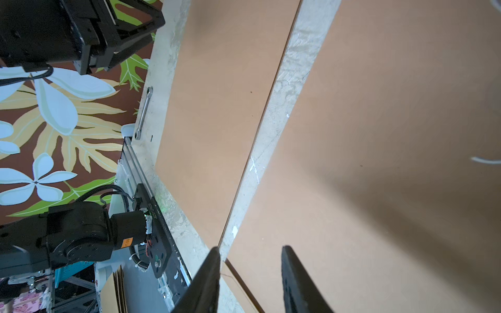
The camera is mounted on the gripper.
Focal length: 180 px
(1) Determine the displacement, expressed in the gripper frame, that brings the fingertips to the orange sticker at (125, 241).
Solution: Left: 23.5 cm / down: 19.5 cm / forward: 16.4 cm
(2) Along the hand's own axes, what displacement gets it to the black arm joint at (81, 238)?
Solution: Left: 26.9 cm / down: 14.5 cm / forward: 13.0 cm
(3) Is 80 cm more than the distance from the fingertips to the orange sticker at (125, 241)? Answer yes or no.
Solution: Yes
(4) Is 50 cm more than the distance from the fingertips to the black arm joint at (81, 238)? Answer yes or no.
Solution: Yes
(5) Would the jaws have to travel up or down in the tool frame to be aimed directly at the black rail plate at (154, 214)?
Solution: Down
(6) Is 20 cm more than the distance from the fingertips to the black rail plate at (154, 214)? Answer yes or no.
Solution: No
